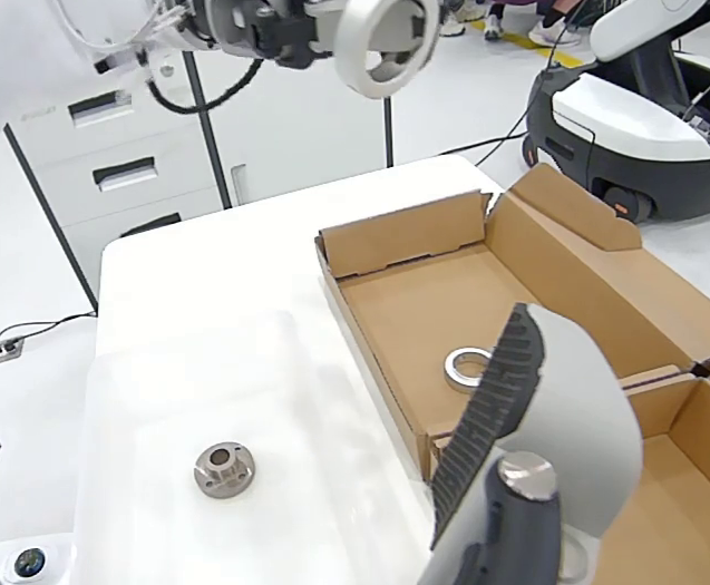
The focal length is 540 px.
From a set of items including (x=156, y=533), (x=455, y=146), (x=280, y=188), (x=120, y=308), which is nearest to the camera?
(x=156, y=533)

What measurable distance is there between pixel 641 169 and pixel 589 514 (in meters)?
1.889

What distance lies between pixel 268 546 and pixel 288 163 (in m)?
0.858

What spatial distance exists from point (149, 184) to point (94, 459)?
70.3 cm

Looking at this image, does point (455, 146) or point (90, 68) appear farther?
point (455, 146)

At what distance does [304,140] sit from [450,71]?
2408 mm

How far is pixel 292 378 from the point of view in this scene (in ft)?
1.844

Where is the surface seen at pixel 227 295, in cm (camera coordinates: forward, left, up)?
(68.3, 17.1, -0.3)

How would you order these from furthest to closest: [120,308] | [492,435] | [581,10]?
[581,10], [120,308], [492,435]

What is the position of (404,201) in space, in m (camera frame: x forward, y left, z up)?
(0.827, -0.063, 0.135)

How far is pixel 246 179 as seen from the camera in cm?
111.6

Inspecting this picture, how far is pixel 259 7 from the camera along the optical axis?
26.4 centimetres

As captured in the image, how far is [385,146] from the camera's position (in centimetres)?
117.8

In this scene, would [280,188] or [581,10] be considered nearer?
[280,188]

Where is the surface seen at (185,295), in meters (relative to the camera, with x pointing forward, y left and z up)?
(0.692, 0.232, -0.003)

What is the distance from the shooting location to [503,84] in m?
2.981

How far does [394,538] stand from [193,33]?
1.270ft

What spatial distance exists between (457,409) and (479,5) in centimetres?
390.1

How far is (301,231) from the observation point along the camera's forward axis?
30.85 inches

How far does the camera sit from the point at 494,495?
7.9 cm

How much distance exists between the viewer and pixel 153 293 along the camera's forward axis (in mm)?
705

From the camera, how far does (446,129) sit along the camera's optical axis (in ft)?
8.803

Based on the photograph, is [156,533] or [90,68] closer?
[90,68]
